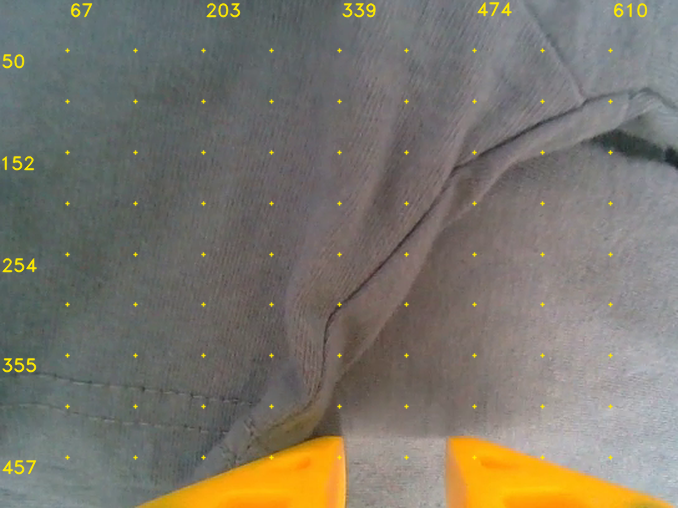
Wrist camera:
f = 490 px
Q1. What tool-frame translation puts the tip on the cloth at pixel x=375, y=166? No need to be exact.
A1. 0.00 meters left, 0.05 meters up and 0.01 meters forward.

